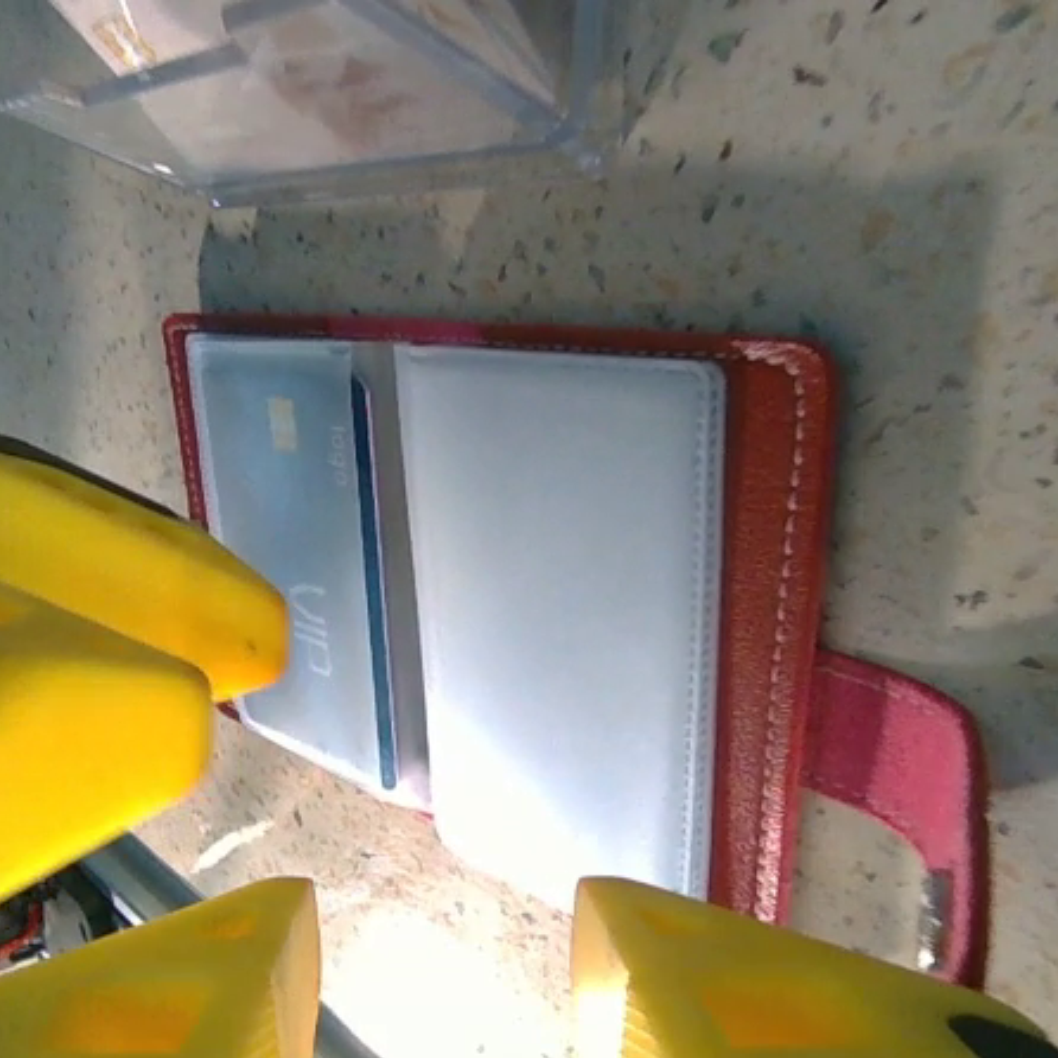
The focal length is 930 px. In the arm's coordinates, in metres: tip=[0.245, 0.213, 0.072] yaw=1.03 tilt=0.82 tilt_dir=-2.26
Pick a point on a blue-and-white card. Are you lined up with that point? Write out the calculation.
Blue-and-white card: pixel (290, 558)
Going straight down, the gripper lands at: (736, 728)
Gap right in the image ~ -0.103 m
Gap up in the image ~ 0.000 m
Image right, in the arm's axes = (cos(yaw), sin(yaw)) = (cos(1.03), sin(1.03)) = (0.515, 0.857)
Image up, in the arm's axes = (-sin(yaw), cos(yaw)) = (-0.857, 0.515)
Move = gap right * image right + gap up * image up = -0.103 * (0.515, 0.857) + 0.000 * (-0.857, 0.515) = (-0.053, -0.088) m
Target = tip + move = (0.245, 0.213) + (-0.053, -0.088) = (0.192, 0.125) m
Length of the move = sqrt((-0.053)**2 + (-0.088)**2) = 0.103 m
Lined up (within 0.02 m)? 0.103 >= 0.02, so no
